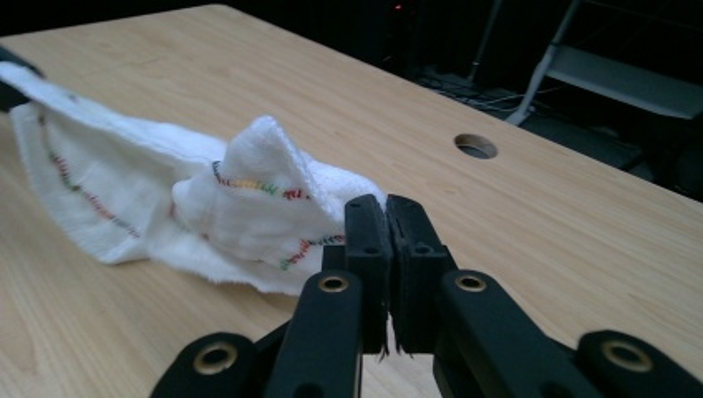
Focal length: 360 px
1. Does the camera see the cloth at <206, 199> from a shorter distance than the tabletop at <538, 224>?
yes
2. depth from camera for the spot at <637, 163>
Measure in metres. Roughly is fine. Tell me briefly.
The depth of the spot at <637, 163> is 1.01 m.
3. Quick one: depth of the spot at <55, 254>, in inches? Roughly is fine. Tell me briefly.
Measured from the camera, the spot at <55, 254> is 9 in away.
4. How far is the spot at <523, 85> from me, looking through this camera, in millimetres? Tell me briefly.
The spot at <523, 85> is at a depth of 2098 mm.
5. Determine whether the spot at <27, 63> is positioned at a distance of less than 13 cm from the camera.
no
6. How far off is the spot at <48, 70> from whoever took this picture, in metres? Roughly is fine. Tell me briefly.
The camera is separated from the spot at <48, 70> by 0.41 m.
